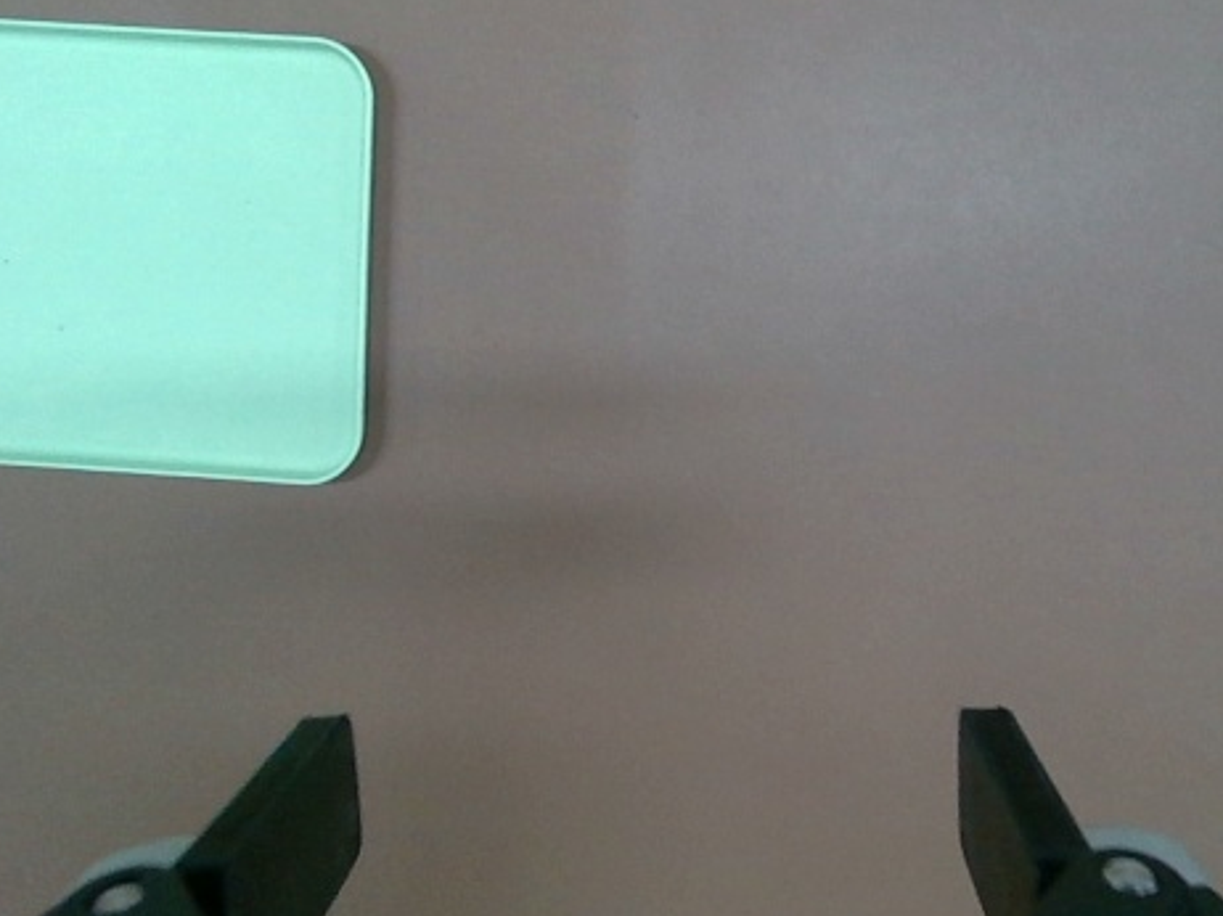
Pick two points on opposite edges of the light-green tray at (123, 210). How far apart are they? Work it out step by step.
Real size ≈ 26.5 cm
Opposite edges: (104, 468), (130, 30)
Size in the image = √((130 - 104)² + (468 - 30)²) = 439 px
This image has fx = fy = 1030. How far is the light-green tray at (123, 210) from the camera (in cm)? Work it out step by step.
Depth = focal length × real size / size in the image = 1030 × 26.5 / 439 = 62.2 cm
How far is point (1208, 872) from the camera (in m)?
0.635
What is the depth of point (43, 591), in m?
0.636
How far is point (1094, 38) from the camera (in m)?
0.591
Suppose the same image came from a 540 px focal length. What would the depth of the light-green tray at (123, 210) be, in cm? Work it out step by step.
Depth = focal length × real size / size in the image = 540 × 26.5 / 439 = 32.6 cm
